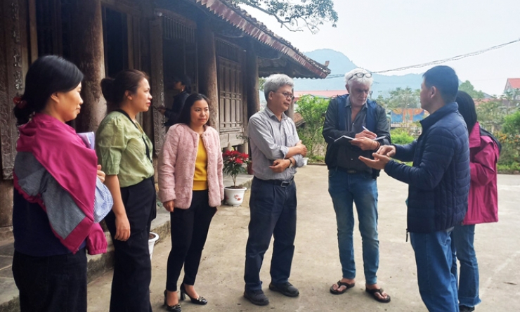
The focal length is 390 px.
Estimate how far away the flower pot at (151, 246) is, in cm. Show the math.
Edges: (155, 232), (151, 259)
True size ≈ 26.8 cm
Size in pixels = √((155 − 151)² + (259 − 232)²) = 27 px
Distance from the camera = focal length × true size / size in pixels = 390 × 26.8 / 27 = 387.1 cm
